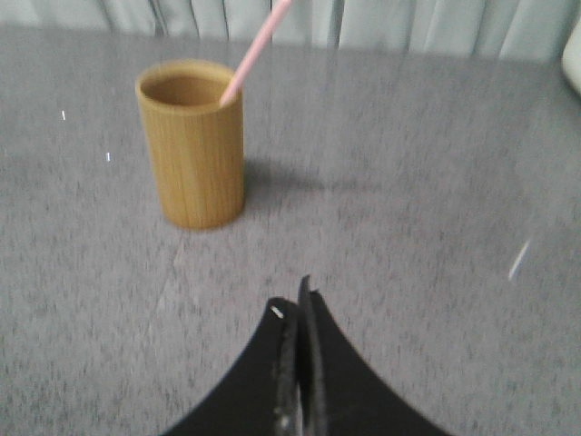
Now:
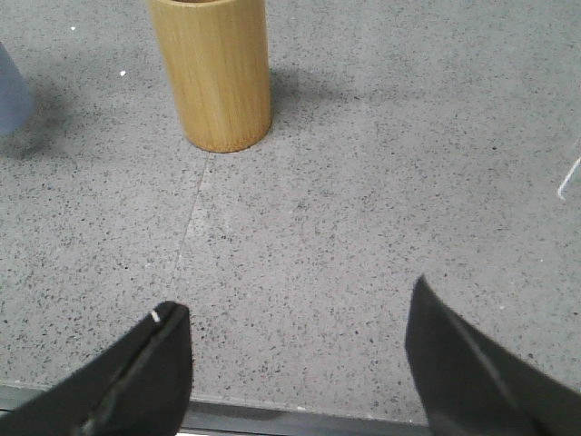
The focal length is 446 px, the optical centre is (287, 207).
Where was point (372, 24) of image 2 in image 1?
[335, 126]
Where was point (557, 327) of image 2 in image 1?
[499, 400]
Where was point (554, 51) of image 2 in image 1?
[490, 156]
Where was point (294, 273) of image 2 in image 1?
hidden
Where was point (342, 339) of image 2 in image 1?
hidden
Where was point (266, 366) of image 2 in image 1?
hidden
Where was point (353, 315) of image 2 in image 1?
hidden
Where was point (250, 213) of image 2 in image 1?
[219, 288]
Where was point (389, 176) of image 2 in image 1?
[349, 258]
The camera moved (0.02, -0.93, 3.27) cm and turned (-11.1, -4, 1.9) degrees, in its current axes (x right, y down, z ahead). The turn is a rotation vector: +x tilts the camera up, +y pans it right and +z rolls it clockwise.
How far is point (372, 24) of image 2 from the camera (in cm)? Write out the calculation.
Match in image 1: (335, 126)
Lens distortion: small
Corrected for the turn = (335, 126) rotated by (11.1, 4, -1.9) degrees = (366, 29)
Disparity in x = 366 - 372 = -6 px, too small to triangulate
Depth by eye ~ 48.6 cm
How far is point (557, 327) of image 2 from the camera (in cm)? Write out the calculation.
Match in image 1: (499, 400)
Lens distortion: small
Corrected for the turn = (499, 400) rotated by (11.1, 4, -1.9) degrees = (529, 302)
Disparity in x = 529 - 557 = -28 px
Pixels from centre = 529 - 287 = 242 px
Depth = (focal length * move right - pixels from centre * move ahead) / disparity = (446 * 0.02 - 242 * 3.27) / (-28) = (8.92 - 791.34) / (-28) = -782.42 / (-28) = 27.9 cm
